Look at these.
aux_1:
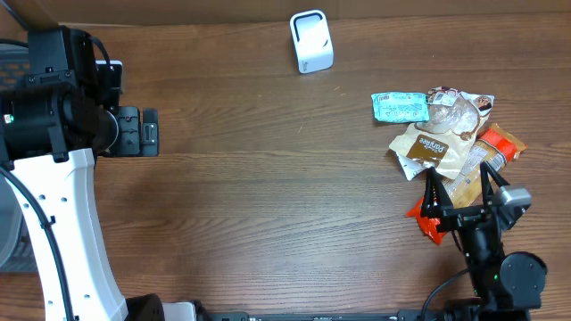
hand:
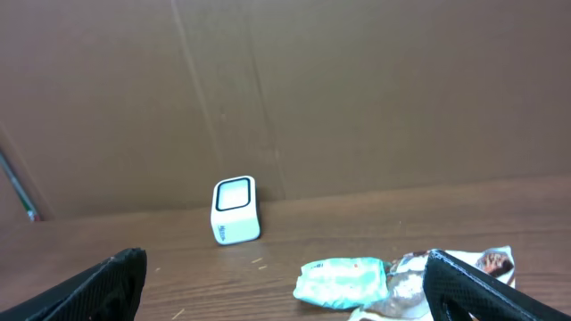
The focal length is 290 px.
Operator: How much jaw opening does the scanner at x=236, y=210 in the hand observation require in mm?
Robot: 92
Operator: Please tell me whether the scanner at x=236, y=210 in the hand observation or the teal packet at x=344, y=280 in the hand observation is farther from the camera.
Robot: scanner
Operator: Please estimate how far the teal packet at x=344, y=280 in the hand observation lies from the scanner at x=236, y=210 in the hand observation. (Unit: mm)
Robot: 253
